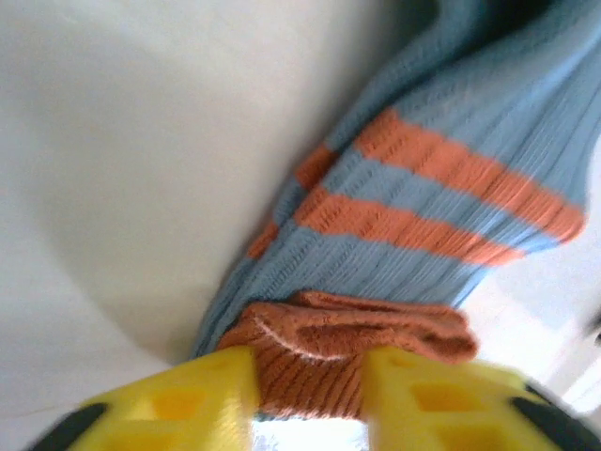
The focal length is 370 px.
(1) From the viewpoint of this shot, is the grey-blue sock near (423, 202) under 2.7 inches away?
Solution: Nope.
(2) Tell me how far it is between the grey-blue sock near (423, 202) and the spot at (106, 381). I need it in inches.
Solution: 3.6
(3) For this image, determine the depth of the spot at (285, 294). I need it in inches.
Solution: 3.6
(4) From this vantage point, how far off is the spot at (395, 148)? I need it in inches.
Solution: 3.1
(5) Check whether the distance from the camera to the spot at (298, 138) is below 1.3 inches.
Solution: Nope.
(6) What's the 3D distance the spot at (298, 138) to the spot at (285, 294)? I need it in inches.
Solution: 1.5
